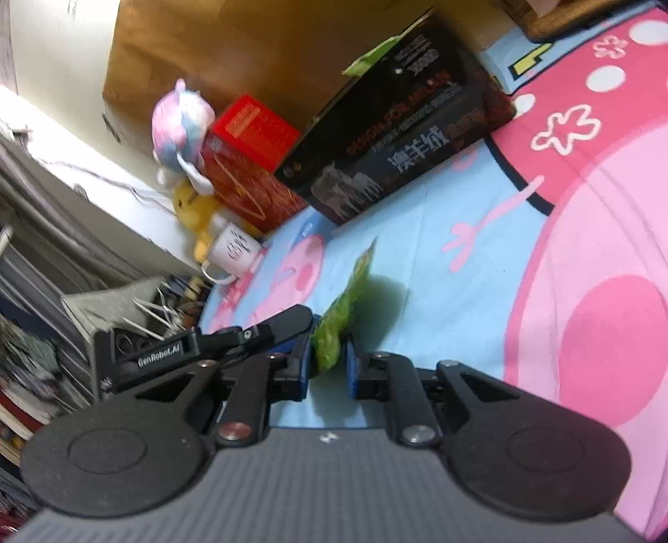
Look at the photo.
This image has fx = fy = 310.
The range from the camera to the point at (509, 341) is 10.6 centimeters.
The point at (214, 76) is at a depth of 47.1 centimeters.
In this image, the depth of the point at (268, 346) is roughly 18.2 centimeters.
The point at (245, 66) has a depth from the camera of 43.7 centimeters.
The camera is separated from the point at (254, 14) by 34.1 centimeters.
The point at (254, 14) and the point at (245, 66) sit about 10.7 centimeters from each other.
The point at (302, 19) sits 33.8 centimeters from the camera.
